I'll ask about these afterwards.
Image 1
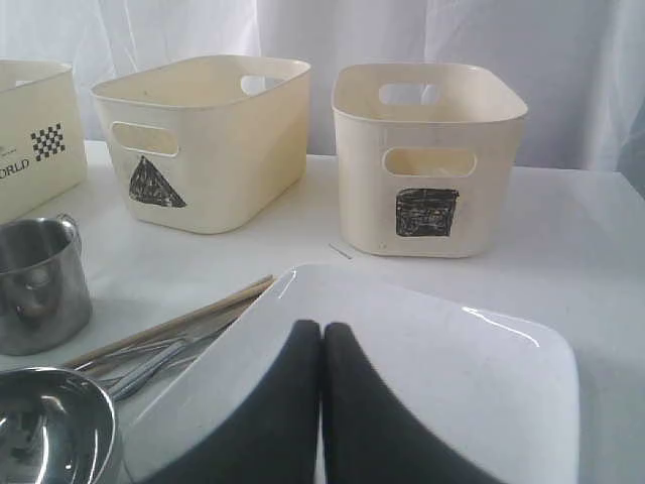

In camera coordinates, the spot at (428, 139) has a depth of 39.0 cm.
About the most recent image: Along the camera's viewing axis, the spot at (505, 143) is 39.3 cm out.
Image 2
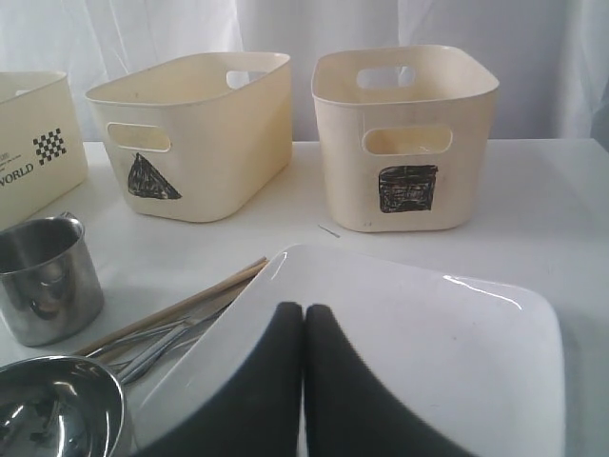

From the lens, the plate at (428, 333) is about 34.1 cm away.
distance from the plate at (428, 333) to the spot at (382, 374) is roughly 5.1 cm
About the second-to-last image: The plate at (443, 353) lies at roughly 35.4 cm from the camera.
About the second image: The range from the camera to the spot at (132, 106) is 44.6 cm.
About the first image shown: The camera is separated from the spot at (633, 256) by 46.3 cm.
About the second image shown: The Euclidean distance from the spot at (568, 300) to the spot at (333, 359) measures 34.3 cm.
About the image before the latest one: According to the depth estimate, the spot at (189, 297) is 42.7 cm from the camera.
